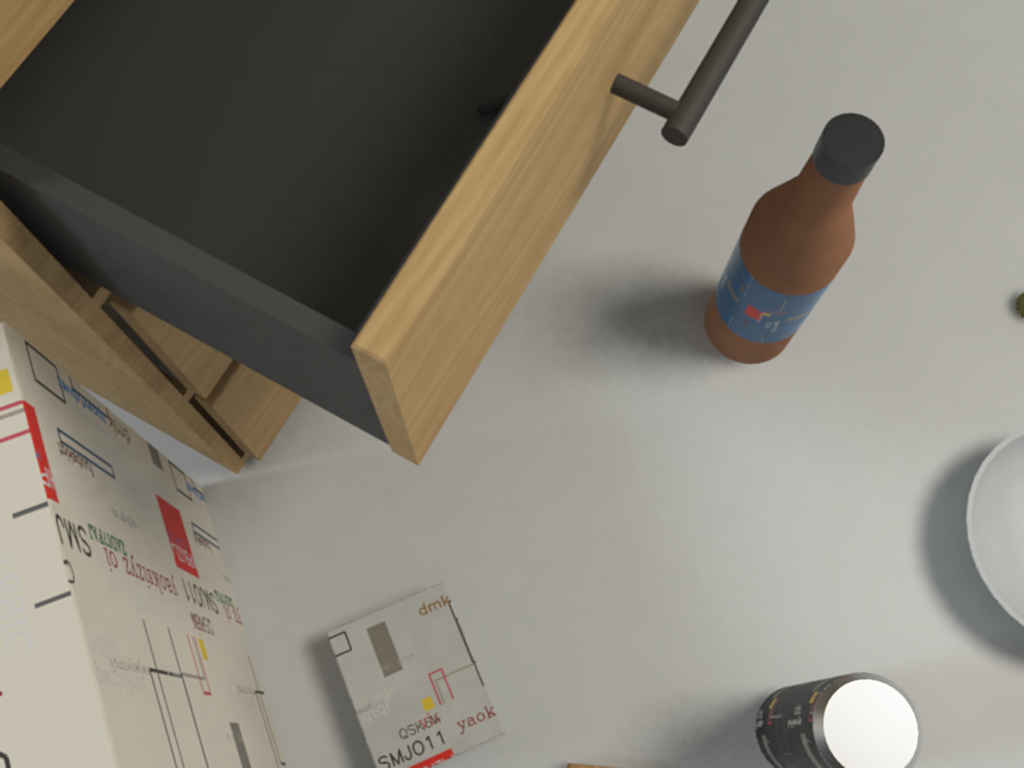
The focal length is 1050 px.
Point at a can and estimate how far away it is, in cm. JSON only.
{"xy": [840, 724], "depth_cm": 50.7}
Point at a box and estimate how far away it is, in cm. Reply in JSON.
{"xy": [415, 682], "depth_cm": 61.4}
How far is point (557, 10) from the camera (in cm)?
47.7
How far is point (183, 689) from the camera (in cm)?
47.2
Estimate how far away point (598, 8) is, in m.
0.339
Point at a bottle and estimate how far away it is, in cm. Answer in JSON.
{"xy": [793, 245], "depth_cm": 56.3}
